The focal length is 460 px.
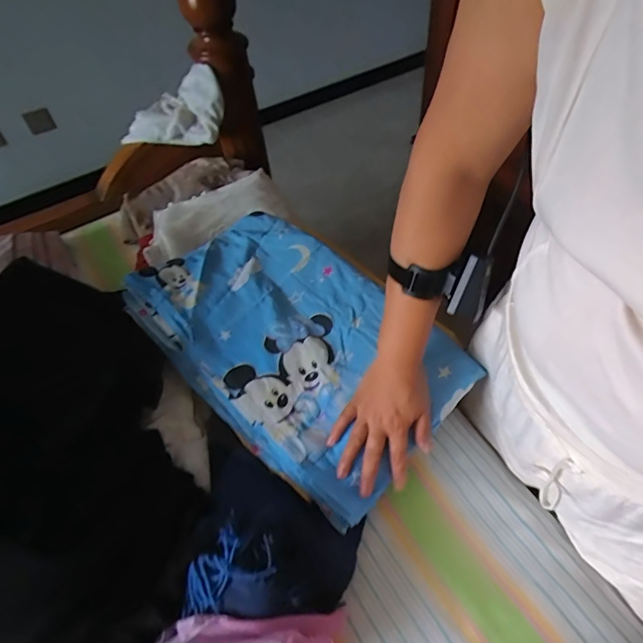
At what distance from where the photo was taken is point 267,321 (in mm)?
660

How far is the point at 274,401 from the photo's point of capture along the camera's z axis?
586 millimetres

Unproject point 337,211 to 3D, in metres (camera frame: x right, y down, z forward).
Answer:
(0.070, -0.472, 1.952)

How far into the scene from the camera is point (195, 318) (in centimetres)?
66.1

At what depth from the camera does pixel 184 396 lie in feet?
2.075

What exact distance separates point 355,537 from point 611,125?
48.5 centimetres

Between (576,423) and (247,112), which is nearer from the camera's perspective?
(576,423)

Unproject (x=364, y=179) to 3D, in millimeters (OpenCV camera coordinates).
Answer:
(193, -634, 2026)

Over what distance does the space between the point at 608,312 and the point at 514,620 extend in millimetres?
421

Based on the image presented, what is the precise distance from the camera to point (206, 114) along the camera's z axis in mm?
930

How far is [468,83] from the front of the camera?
33.5 cm

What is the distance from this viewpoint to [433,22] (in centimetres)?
116.7

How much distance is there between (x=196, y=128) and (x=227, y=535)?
80.2 cm

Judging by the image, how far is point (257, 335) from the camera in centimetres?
64.6

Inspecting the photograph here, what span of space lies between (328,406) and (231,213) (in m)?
0.453

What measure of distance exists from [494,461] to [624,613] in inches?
7.97

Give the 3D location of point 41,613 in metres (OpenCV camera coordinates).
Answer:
(-0.260, 0.271, 0.427)

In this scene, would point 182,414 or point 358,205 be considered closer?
point 182,414

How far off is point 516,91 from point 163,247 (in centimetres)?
63.8

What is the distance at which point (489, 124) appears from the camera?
346 millimetres

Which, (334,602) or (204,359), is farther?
(204,359)

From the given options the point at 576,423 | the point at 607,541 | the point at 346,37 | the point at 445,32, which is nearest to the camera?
the point at 576,423

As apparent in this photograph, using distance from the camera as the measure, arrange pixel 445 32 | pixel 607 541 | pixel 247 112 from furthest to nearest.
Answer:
pixel 445 32
pixel 247 112
pixel 607 541
